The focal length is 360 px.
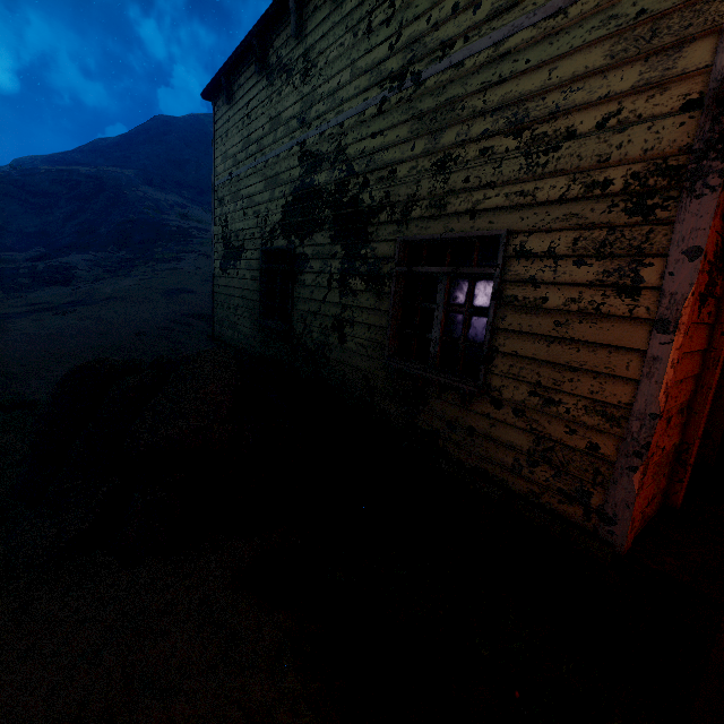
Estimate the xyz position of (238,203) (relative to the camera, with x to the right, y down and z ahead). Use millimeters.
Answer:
(-2820, -3619, 8242)

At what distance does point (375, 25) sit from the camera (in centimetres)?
441

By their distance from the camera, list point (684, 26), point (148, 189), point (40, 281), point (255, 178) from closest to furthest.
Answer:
point (684, 26)
point (255, 178)
point (40, 281)
point (148, 189)

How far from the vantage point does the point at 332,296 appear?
548 cm

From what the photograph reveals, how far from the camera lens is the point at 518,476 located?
3.30 metres

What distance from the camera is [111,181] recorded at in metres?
29.9

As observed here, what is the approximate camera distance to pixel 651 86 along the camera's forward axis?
2402 millimetres

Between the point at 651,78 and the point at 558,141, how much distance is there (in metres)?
0.61

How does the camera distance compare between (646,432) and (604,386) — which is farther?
(604,386)

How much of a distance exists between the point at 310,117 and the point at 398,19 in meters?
1.97

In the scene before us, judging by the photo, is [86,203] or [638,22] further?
[86,203]

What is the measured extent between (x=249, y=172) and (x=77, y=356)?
7.59 metres

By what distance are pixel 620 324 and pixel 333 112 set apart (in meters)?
4.78

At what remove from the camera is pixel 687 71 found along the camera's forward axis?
7.41 feet

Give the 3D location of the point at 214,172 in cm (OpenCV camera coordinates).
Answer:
(-381, -489, 934)

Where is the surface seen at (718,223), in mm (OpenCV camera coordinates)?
(2370, -920, 2404)

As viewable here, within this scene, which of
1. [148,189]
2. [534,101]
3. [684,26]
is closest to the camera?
[684,26]

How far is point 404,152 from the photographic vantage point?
164 inches

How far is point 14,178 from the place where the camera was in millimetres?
28938

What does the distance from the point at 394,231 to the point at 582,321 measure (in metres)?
2.40

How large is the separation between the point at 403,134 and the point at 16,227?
35.9 metres

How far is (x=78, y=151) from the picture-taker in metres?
40.4

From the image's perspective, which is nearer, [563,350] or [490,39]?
[563,350]
